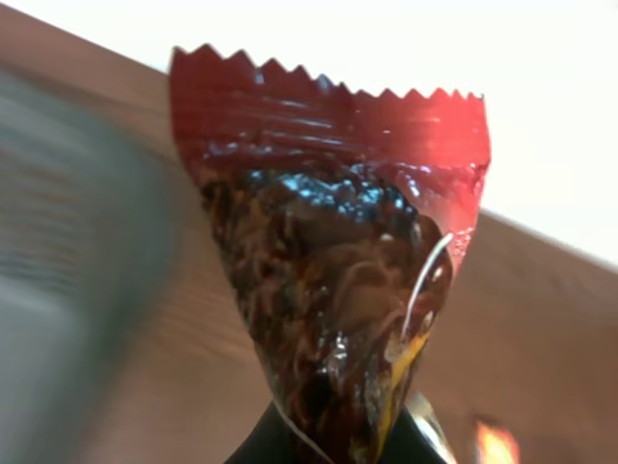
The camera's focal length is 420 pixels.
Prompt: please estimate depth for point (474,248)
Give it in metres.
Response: It's 0.68 metres away.

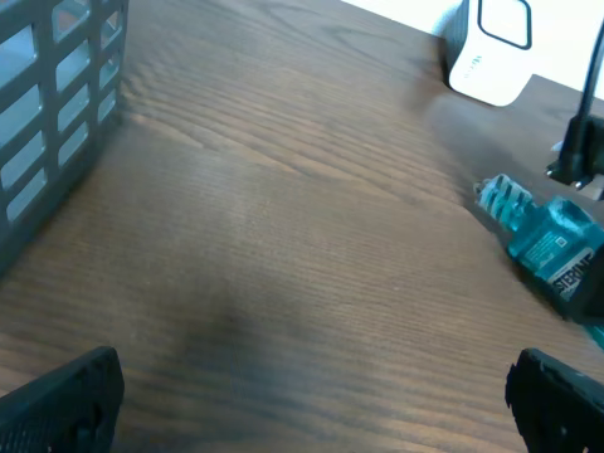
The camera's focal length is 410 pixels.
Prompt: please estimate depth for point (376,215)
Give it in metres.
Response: It's 0.30 metres away.

